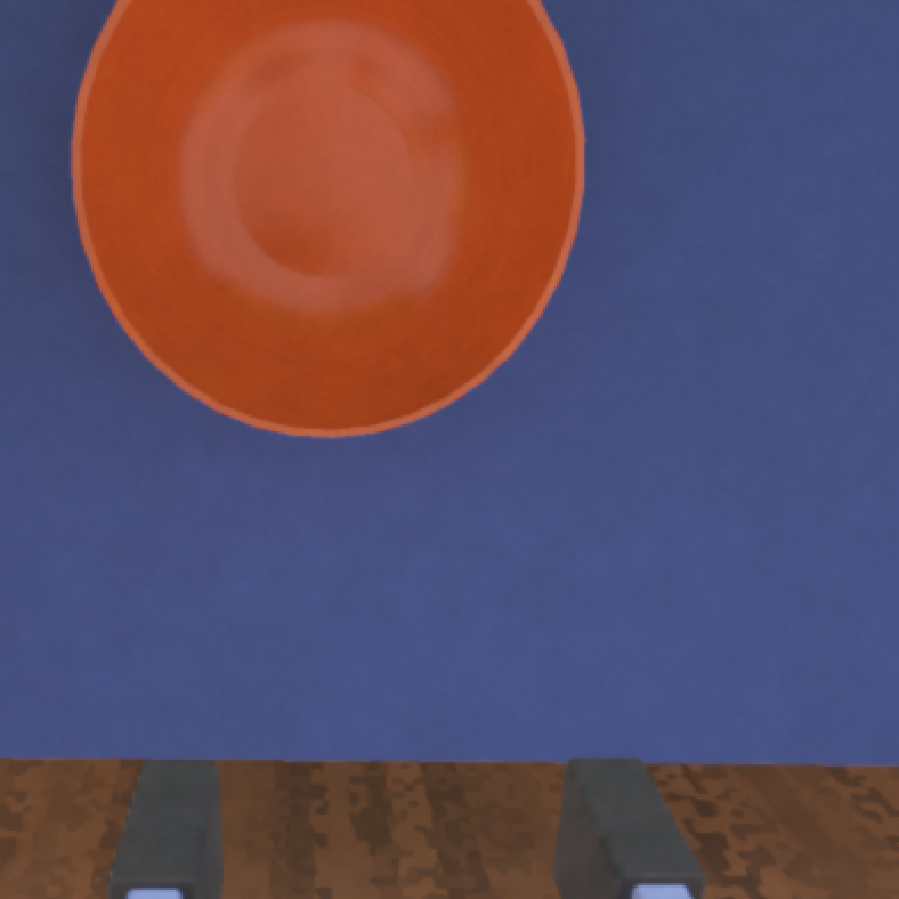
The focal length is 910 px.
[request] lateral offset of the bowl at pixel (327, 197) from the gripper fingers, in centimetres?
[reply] Left: 0.4 cm
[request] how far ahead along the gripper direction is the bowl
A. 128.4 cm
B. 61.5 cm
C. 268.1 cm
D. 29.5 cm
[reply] D. 29.5 cm
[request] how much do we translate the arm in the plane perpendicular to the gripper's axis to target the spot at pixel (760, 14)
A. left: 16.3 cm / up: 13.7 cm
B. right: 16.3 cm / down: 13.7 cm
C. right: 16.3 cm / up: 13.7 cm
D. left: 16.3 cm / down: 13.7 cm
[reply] C. right: 16.3 cm / up: 13.7 cm
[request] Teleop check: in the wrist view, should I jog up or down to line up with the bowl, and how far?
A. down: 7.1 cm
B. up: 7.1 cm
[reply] B. up: 7.1 cm
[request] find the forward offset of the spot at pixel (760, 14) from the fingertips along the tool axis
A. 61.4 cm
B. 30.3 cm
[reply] B. 30.3 cm
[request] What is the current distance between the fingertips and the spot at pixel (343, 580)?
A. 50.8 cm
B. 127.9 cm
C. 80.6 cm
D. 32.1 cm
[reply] D. 32.1 cm
